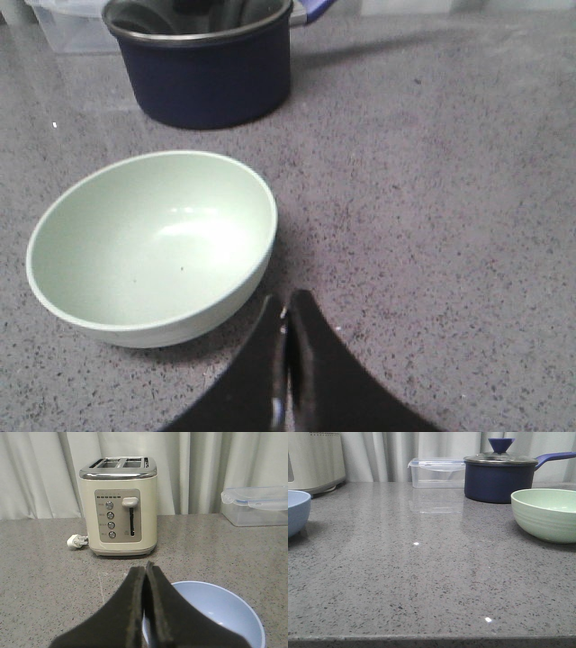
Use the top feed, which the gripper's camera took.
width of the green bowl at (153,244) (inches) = 5
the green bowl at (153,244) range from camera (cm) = 31
